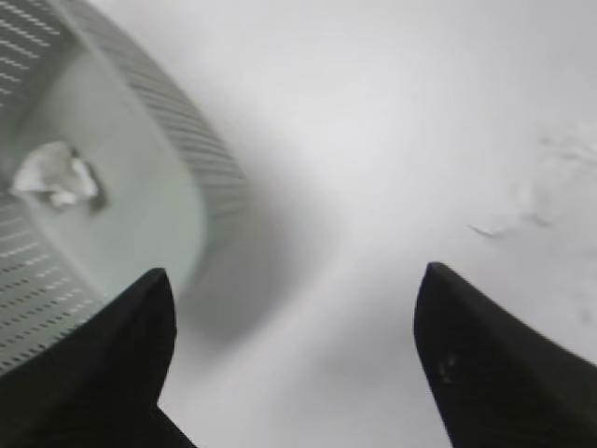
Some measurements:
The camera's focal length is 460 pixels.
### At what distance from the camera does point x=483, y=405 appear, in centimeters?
8.4

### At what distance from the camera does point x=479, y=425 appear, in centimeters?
8.6

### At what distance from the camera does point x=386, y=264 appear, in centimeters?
32.3

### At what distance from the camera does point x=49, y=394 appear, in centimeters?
6.7

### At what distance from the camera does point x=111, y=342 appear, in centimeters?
8.4

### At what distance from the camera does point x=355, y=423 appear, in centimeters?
32.8

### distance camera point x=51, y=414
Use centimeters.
6.3

